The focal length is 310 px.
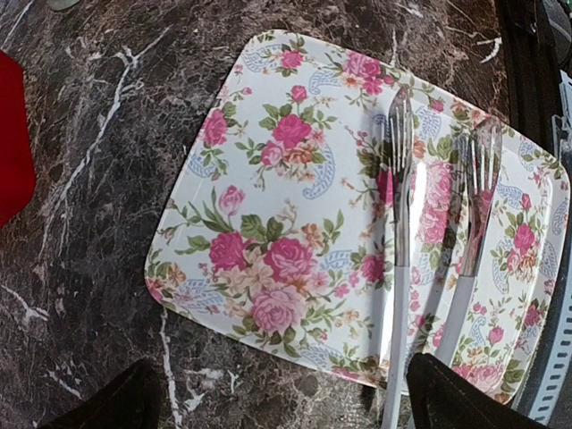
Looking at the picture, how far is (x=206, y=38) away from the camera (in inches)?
8.71

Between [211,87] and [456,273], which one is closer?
[456,273]

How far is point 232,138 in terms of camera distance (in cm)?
20.6

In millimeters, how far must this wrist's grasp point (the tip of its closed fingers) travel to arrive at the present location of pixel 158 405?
47

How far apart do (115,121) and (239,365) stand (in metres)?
0.206

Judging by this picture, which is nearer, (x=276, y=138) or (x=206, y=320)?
(x=206, y=320)

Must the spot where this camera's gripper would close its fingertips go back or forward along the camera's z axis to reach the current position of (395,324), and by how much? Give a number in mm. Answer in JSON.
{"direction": "forward", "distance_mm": 75}

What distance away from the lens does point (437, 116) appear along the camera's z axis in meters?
0.204

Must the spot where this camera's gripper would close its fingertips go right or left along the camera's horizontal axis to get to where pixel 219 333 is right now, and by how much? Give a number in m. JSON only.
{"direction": "left", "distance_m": 0.042}

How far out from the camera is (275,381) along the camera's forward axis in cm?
18.8

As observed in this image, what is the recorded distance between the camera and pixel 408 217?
0.588 feet

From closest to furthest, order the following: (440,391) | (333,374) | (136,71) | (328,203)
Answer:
(440,391) < (333,374) < (328,203) < (136,71)

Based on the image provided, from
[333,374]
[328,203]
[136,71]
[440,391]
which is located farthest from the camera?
[136,71]

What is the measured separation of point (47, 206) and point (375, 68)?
0.930 feet

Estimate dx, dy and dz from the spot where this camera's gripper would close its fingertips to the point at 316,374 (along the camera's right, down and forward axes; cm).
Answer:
(2.4, 5.4, 9.6)

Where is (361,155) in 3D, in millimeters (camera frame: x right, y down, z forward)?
(57, -41, 201)

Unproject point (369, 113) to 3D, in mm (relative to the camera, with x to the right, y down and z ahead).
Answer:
(65, -73, 205)

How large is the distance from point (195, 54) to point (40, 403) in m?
0.342

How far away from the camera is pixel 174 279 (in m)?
0.196

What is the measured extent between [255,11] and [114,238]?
0.218 metres

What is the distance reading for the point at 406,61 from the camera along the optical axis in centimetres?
21.4

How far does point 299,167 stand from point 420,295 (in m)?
0.119

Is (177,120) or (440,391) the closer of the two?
(440,391)

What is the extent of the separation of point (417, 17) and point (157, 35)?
23.5cm

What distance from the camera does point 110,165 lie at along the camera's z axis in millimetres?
210

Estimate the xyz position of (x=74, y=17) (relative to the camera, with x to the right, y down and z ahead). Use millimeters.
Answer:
(-222, -216, 234)

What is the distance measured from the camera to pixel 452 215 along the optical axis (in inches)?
7.62
